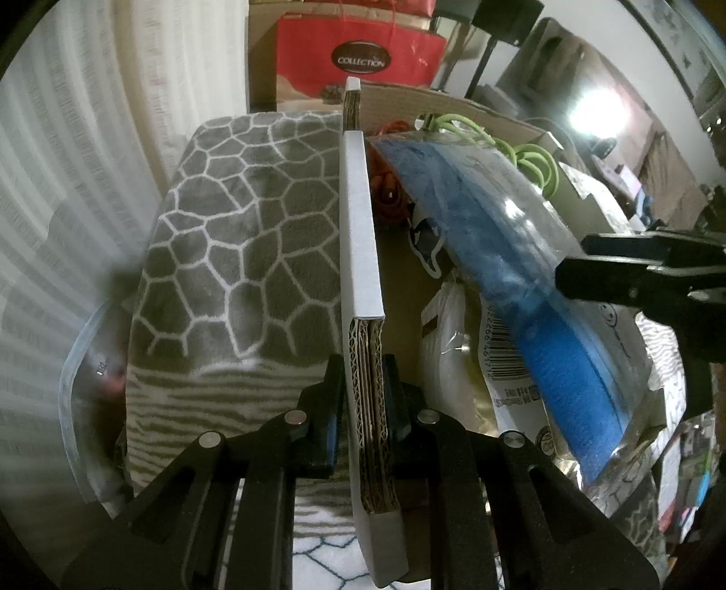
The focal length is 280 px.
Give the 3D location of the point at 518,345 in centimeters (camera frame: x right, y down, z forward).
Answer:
(6.1, 1.8, 9.5)

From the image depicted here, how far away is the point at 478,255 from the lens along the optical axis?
0.108 m

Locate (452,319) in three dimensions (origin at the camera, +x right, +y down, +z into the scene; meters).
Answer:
(0.035, 0.009, 0.103)

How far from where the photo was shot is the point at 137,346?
0.124 meters

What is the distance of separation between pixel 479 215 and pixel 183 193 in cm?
19.5

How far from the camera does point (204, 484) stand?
4.7 centimetres

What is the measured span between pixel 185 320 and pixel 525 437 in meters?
0.162

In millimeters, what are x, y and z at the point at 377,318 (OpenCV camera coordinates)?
(6, 6, 85)

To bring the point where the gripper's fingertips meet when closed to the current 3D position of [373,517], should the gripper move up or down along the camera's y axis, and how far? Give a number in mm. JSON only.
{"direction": "down", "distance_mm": 25}

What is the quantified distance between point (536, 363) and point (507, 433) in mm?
36

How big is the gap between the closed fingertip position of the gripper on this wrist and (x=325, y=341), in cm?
2.3

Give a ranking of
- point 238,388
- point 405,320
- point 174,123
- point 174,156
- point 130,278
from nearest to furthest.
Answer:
1. point 238,388
2. point 405,320
3. point 174,123
4. point 174,156
5. point 130,278

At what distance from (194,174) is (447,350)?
21.1 centimetres

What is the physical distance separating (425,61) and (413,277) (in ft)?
1.755

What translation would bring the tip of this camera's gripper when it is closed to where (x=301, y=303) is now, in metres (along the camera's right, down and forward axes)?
(-0.030, -0.031, 0.018)

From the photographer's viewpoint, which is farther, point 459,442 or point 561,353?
point 561,353

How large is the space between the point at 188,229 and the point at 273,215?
0.059 metres

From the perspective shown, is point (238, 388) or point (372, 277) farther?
point (238, 388)

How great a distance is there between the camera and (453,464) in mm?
57

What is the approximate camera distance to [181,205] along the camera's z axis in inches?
6.48

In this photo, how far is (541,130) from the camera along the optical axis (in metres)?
0.175

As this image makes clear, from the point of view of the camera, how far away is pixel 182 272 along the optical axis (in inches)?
5.73

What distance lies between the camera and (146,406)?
4.40 inches

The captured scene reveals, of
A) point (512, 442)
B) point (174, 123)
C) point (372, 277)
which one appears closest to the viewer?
point (512, 442)

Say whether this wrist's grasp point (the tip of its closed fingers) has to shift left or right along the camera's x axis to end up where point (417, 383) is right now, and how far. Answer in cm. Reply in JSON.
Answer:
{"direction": "right", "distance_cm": 3.0}

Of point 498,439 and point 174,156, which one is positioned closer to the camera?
point 498,439

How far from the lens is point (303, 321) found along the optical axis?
14.5 centimetres
